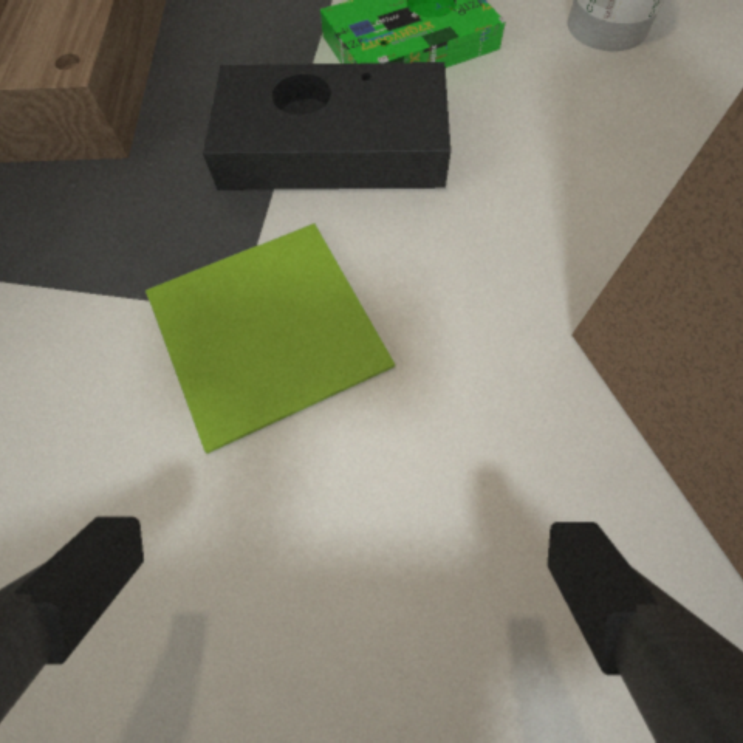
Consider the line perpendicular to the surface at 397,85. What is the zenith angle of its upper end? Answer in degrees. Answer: 0°
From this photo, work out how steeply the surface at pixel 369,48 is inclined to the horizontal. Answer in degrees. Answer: 0°
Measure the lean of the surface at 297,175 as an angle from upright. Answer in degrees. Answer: 0°
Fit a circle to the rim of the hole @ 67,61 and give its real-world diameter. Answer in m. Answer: 0.01 m
